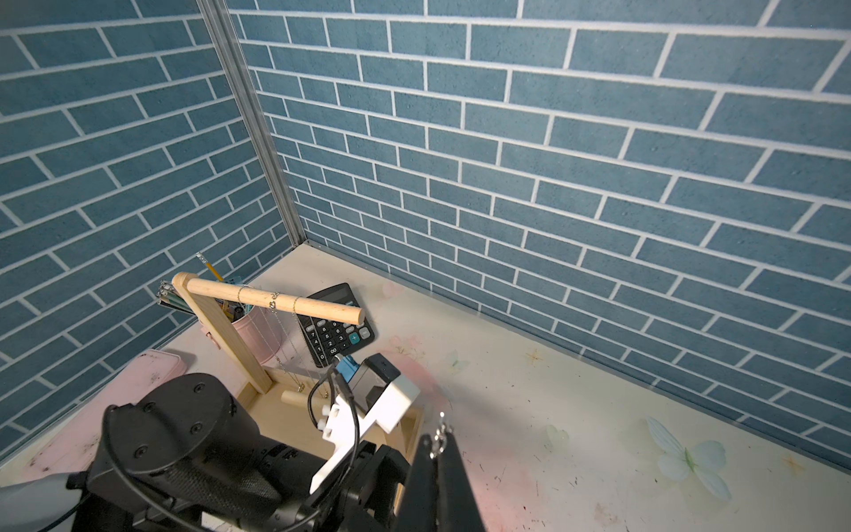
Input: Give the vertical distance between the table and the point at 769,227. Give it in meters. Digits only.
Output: 0.305
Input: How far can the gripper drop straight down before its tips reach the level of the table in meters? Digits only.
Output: 0.400
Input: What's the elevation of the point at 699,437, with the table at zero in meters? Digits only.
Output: 0.000
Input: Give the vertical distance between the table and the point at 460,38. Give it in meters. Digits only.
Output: 0.446
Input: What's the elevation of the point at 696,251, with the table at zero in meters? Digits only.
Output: 0.255
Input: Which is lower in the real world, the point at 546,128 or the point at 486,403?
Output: point at 486,403
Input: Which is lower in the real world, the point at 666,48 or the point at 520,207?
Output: point at 520,207
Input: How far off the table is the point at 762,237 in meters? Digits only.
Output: 0.293
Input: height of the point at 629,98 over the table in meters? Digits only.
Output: 0.407
